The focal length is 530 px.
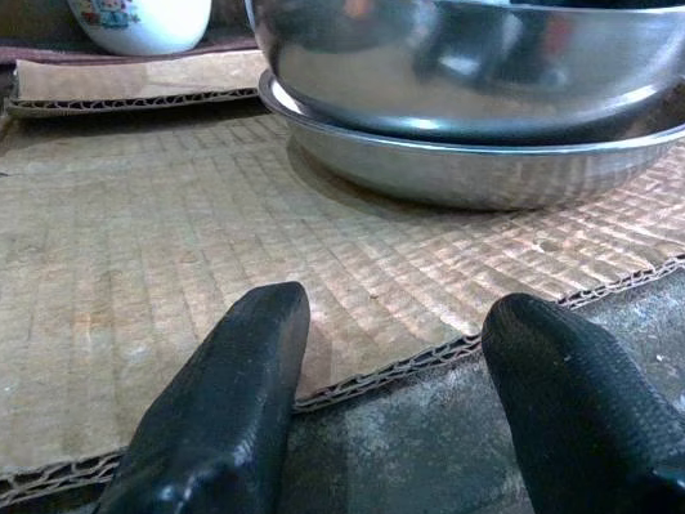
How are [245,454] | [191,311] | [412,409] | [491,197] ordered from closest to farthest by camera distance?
[245,454] < [412,409] < [191,311] < [491,197]

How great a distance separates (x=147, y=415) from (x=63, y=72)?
0.322 metres

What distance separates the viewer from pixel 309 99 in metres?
0.167

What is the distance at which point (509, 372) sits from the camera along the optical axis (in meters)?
0.089

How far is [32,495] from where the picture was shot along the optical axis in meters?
0.087

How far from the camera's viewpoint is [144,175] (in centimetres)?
20.1

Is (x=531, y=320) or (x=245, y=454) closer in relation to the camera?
(x=245, y=454)

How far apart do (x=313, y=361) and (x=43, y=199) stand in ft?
0.420

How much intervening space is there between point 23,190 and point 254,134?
9.7 cm

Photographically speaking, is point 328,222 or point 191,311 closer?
point 191,311

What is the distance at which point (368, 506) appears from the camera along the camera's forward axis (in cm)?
8.9

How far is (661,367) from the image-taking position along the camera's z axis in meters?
0.113

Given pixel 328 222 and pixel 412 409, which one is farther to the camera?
pixel 328 222

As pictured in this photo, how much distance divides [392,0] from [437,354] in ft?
0.283

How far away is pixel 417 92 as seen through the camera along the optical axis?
0.142 m

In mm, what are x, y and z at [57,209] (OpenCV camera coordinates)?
(-93, -16, 176)

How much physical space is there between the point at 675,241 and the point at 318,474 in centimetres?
12.6

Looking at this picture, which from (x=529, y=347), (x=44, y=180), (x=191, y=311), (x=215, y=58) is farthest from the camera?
(x=215, y=58)

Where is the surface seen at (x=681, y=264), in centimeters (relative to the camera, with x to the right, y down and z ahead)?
(9.5, 0.2, 14.3)

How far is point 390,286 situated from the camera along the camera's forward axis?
0.433 feet

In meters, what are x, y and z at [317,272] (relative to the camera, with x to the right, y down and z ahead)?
(-0.006, 0.004, 0.139)

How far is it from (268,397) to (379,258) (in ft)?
0.253

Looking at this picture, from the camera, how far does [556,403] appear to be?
6.9 centimetres
